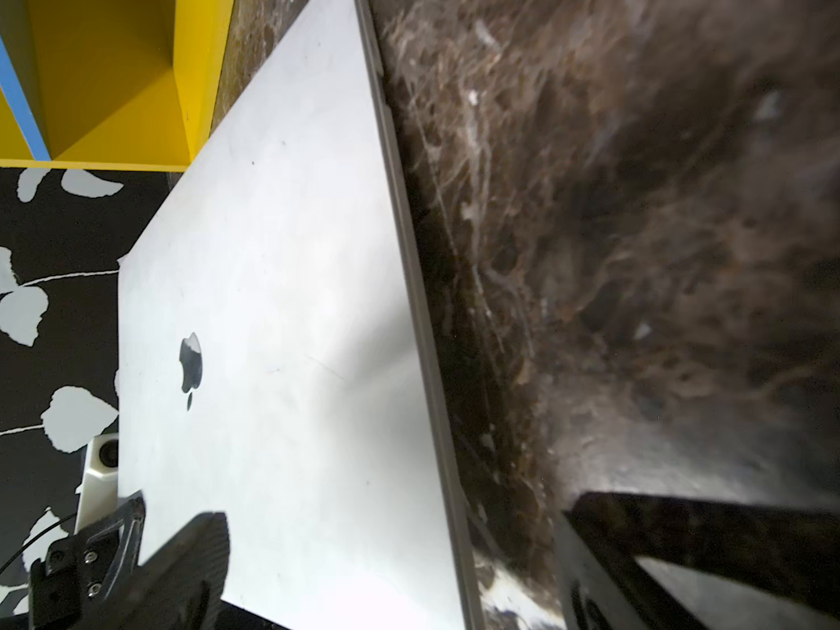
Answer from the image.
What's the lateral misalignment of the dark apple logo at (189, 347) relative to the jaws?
That's 12.0 cm left.
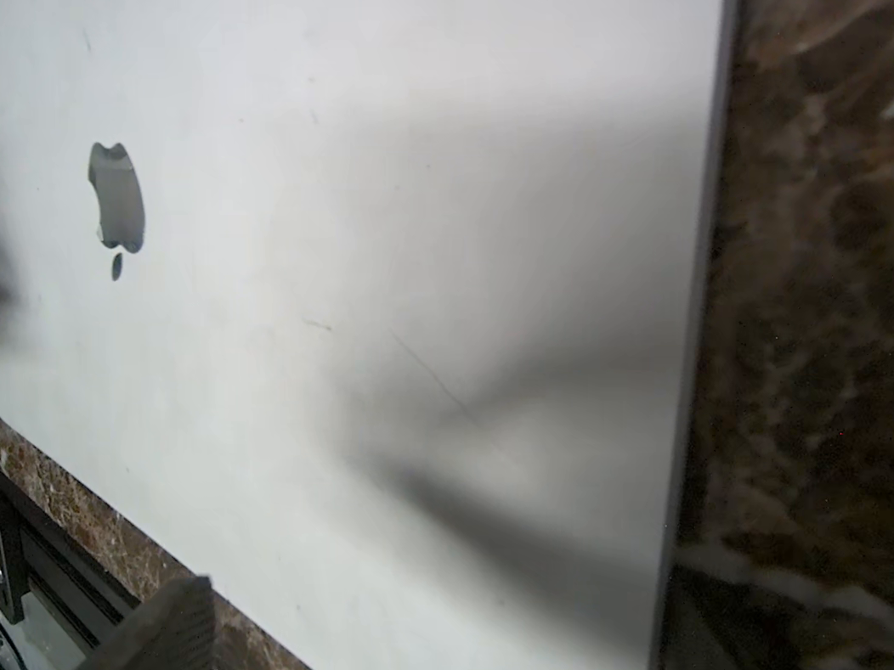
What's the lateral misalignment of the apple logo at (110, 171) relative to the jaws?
That's 9.7 cm left.
